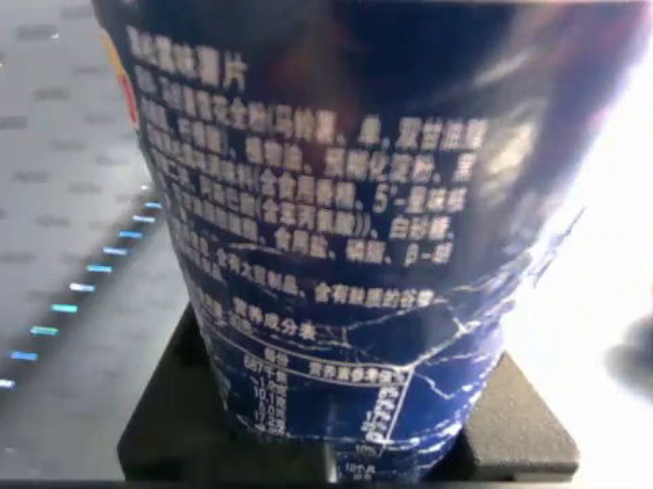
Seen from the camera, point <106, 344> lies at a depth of 23.7cm.
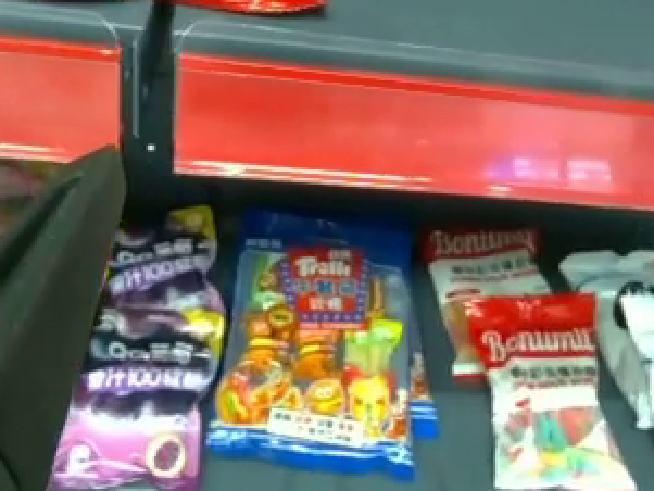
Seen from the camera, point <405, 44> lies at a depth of 23.9cm.
